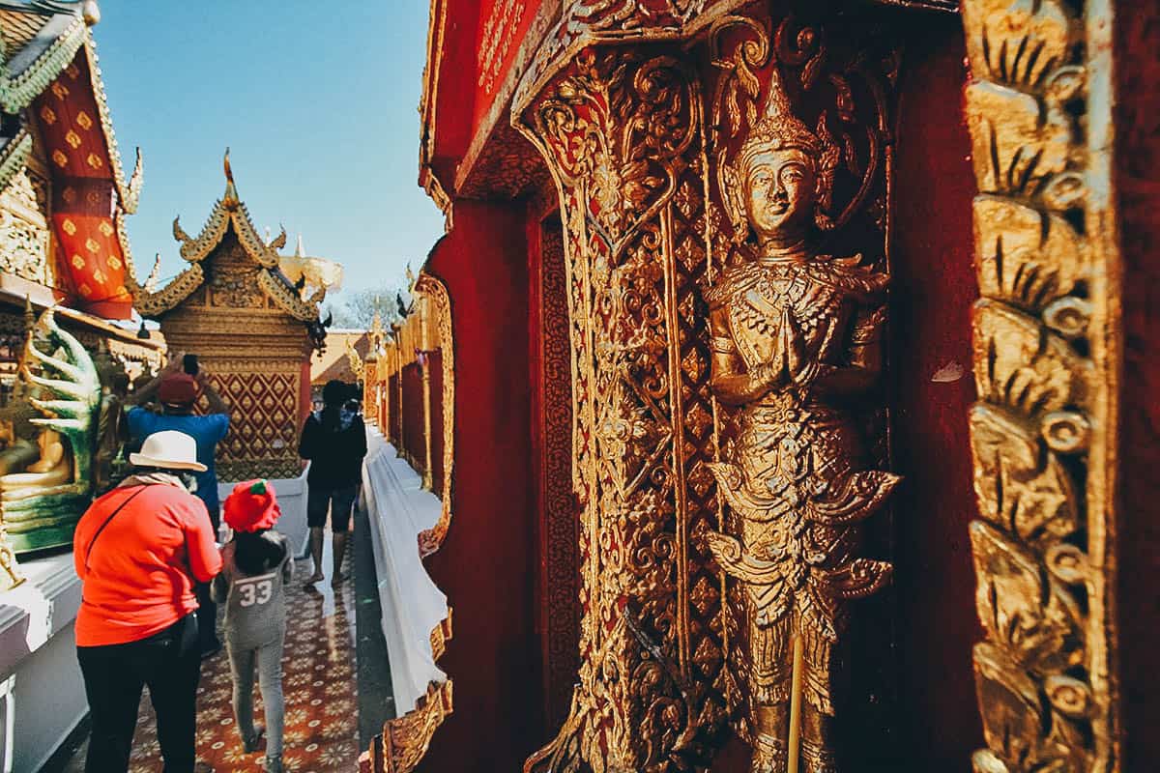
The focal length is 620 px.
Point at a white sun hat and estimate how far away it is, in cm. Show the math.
Pixel: (168, 452)
Opposite edges: (129, 454), (196, 453)
Size in pixels = sqrt((196 - 129)**2 + (454 - 453)**2) = 67 px
Actual size ~ 29.6 cm
Distance = focal length * actual size / size in pixels = 620 * 29.6 / 67 = 273.9 cm
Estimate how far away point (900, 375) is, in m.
1.408
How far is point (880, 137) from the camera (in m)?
1.396
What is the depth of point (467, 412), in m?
2.424
